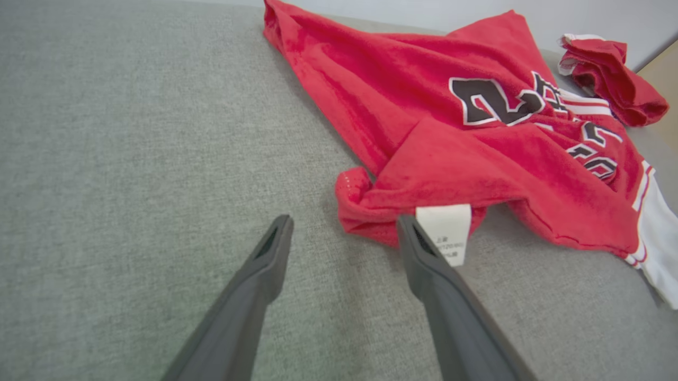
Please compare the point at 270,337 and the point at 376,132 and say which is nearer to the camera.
The point at 270,337
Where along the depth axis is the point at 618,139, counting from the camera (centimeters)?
18 centimeters
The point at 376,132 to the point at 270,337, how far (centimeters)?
11 centimeters
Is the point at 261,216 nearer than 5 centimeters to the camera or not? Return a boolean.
False
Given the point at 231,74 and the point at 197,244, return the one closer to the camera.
The point at 197,244
